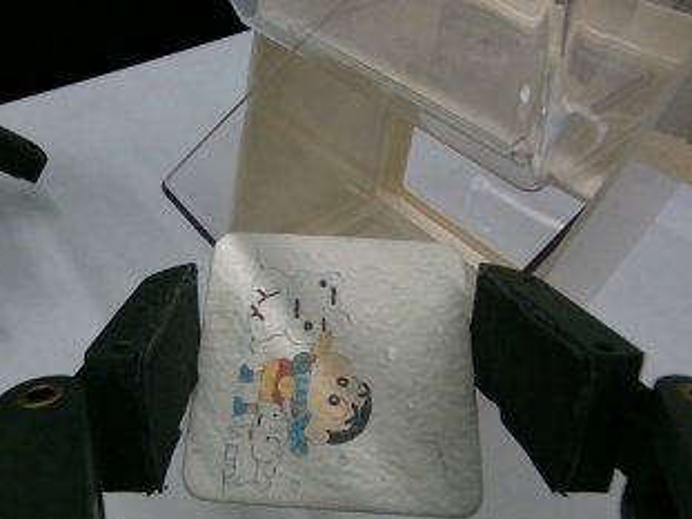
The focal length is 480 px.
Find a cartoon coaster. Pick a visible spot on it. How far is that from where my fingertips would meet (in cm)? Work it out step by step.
Where the fingertips would meet: at (330, 304), depth ≈ 11.2 cm
Cartoon coaster: at (334, 408), depth ≈ 8.4 cm
Ahead = object depth - fingertip depth = 8.4 - 11.2 = -2.8 cm
Right of the fingertips ≈ -0.1 cm
Down from the fingertips ≈ 1.6 cm
Distance = √(ahead² + right² + down²) = √((-2.8)² + (-0.1)² + 1.6²) = 3.2 cm
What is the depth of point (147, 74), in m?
0.424
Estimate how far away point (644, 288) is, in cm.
26.1
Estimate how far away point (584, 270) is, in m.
0.158
